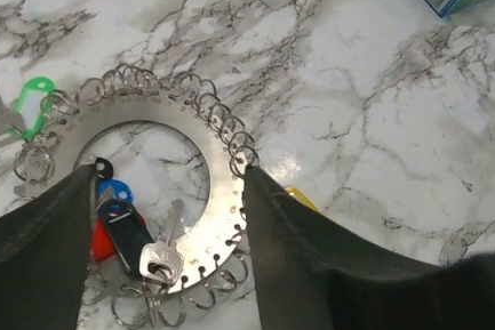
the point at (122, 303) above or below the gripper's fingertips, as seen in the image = below
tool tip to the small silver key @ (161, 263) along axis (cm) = 2.0
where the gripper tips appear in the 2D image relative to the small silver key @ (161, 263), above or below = above
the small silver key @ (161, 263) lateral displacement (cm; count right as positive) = -0.9
